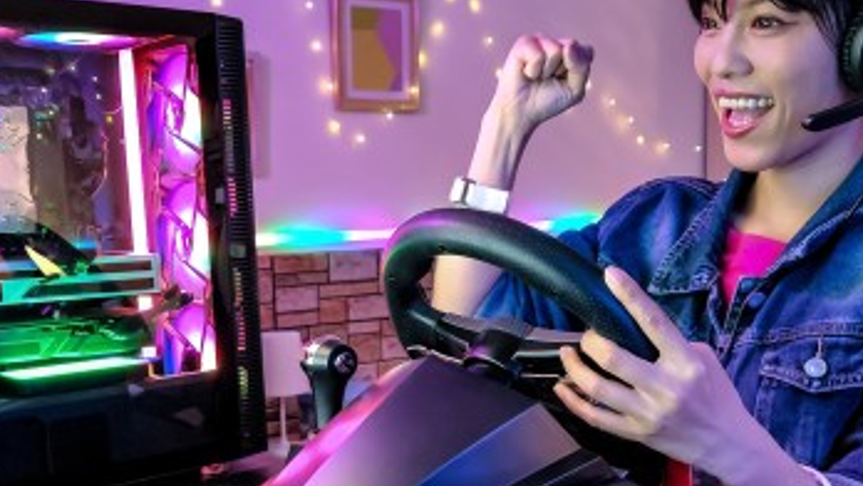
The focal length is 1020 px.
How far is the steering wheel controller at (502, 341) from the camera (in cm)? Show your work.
Opposite edges: (381, 273), (656, 353)
Real size ~ 19.3 cm
Size in the image = sqrt((656 - 381)**2 + (353 - 273)**2) = 286 px
Depth = focal length * real size / size in the image = 1020 * 19.3 / 286 = 68.8 cm
